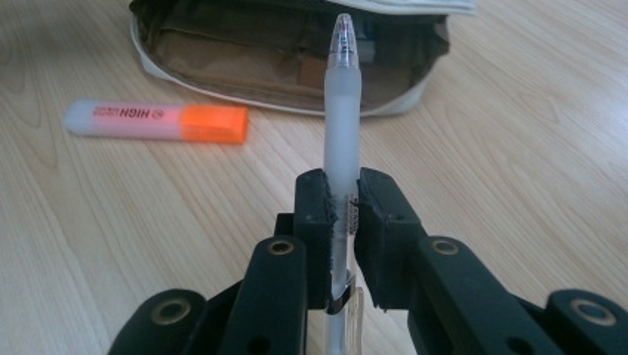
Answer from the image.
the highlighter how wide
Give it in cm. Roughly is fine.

2 cm.

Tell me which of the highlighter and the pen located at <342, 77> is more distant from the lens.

The highlighter.

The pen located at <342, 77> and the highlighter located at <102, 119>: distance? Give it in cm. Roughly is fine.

18 cm.

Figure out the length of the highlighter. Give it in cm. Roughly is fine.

12 cm.

